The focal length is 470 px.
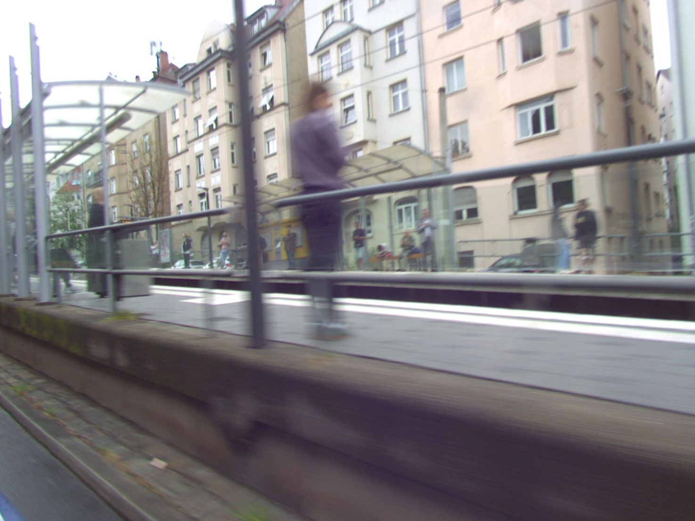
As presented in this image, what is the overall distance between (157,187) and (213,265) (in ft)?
134

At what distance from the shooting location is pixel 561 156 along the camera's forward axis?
5.49 ft

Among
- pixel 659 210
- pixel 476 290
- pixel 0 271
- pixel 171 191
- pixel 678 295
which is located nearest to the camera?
pixel 678 295

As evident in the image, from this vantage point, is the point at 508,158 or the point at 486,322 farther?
the point at 486,322

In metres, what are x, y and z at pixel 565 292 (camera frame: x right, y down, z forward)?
(4.51, 0.65, 9.63)

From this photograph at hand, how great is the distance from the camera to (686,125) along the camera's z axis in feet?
4.67

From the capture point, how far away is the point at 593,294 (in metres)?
9.27

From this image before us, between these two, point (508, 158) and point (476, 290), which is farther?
point (476, 290)

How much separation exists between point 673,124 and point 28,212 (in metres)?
8.25

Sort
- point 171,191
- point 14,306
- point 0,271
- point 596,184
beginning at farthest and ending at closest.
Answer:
point 171,191 > point 596,184 > point 0,271 > point 14,306

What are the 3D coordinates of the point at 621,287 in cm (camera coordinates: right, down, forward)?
(523, 51, 886)

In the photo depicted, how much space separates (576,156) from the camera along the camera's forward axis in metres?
1.68

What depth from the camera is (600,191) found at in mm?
19761

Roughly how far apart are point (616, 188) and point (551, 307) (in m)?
14.5

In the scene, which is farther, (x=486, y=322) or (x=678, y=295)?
(x=486, y=322)

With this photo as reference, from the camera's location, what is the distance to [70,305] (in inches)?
234

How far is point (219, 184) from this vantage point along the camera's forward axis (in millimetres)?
38810

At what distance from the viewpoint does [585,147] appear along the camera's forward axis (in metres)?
1.63

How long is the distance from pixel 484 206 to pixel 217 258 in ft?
6.68

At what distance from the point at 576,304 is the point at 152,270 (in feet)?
29.7

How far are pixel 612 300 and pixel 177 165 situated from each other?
1726 inches

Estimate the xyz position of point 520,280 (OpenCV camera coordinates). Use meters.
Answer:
(0.70, 0.08, 1.88)

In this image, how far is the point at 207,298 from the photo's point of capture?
6.11 m
